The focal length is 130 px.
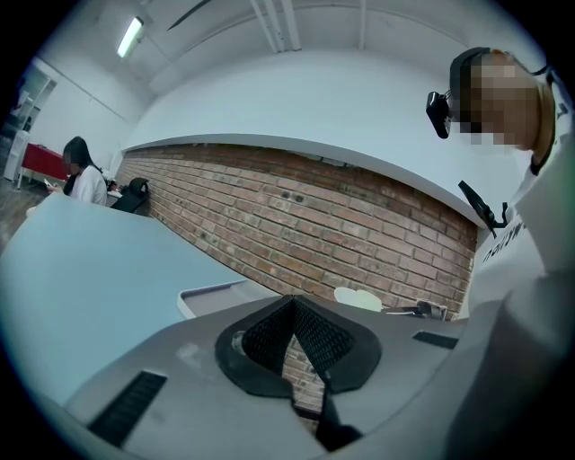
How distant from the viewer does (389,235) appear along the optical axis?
532mm

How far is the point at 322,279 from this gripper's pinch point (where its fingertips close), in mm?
502

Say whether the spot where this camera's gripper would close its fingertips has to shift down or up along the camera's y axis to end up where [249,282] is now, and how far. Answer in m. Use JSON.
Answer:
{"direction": "down", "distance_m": 0.163}

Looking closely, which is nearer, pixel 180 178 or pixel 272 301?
pixel 272 301

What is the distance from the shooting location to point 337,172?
2.043ft

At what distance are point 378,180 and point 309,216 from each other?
1.285ft

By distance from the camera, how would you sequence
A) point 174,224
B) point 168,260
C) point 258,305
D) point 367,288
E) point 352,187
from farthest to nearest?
point 174,224 → point 352,187 → point 367,288 → point 168,260 → point 258,305

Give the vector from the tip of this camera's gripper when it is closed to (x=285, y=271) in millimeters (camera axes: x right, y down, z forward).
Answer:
(-28, 140, 490)

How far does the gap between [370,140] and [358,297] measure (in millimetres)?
603

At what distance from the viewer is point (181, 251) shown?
0.565m

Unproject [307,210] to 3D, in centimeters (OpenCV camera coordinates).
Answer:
(8.4, -8.8, 62.6)

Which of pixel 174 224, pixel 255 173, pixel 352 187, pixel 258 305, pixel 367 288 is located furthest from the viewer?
pixel 174 224

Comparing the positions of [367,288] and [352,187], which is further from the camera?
[352,187]

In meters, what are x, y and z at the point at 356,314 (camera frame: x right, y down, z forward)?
(0.043, 0.056, 0.074)

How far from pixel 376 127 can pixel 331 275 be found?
71.1 centimetres

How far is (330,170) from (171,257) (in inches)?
32.63

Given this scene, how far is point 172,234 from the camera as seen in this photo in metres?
0.713

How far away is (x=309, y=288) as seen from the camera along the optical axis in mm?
568

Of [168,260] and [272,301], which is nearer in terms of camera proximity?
[272,301]

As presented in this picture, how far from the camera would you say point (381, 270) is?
1.696 feet

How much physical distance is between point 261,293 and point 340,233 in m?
0.411

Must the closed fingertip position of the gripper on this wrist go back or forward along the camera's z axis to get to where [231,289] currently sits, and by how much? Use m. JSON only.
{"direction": "forward", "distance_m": 0.315}

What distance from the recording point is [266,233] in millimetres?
648

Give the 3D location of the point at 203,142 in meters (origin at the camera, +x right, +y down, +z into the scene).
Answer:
(-0.640, -0.649, 0.805)

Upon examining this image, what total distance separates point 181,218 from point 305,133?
934 millimetres

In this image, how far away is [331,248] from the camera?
0.578 meters

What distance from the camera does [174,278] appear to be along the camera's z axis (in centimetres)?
33.9
